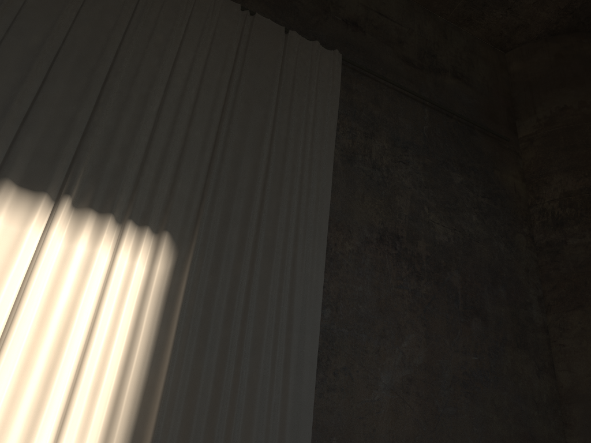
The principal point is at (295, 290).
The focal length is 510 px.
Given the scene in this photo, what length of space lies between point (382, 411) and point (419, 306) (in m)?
1.65

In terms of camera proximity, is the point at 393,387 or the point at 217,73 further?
the point at 217,73

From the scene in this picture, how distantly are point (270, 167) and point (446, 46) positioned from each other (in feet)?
19.1

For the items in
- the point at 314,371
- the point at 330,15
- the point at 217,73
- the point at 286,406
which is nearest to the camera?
the point at 286,406

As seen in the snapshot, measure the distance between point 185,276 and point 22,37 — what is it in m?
3.31

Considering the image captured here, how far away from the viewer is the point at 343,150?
24.5 ft

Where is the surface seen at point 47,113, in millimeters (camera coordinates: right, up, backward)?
(-2658, 1892, -5427)

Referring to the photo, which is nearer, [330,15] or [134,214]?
[134,214]

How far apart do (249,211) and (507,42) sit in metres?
8.11

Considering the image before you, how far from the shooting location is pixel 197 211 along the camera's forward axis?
5.77 meters

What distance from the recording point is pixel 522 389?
7037 millimetres

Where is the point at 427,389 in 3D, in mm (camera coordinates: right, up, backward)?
(1652, -1243, -6327)

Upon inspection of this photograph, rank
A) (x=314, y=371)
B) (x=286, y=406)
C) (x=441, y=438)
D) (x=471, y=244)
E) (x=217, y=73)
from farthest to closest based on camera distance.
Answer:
(x=471, y=244) → (x=217, y=73) → (x=441, y=438) → (x=314, y=371) → (x=286, y=406)

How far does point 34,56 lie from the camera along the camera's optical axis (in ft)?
18.6

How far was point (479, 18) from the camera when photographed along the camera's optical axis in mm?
10320

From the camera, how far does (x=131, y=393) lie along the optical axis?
462cm

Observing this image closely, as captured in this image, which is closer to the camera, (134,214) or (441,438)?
(134,214)

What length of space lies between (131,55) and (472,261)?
5.51 meters

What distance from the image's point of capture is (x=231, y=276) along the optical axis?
5.61 meters

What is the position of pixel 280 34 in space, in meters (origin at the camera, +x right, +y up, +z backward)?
(-0.22, 3.88, -7.68)

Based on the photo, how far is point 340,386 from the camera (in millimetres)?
5808

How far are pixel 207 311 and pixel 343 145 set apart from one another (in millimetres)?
3610

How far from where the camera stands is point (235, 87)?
6.84 metres
